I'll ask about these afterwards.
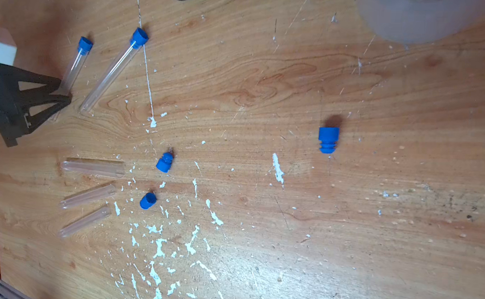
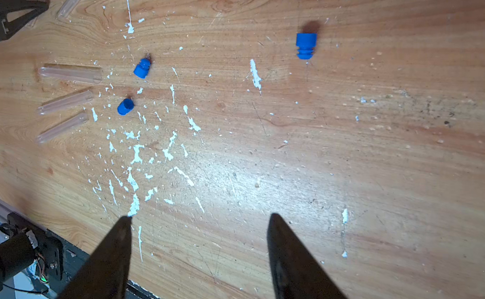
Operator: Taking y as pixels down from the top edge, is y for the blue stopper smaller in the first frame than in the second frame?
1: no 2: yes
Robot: 1
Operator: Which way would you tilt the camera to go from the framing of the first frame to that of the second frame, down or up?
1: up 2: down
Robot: 2
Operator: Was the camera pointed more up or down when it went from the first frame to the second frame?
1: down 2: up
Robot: 1
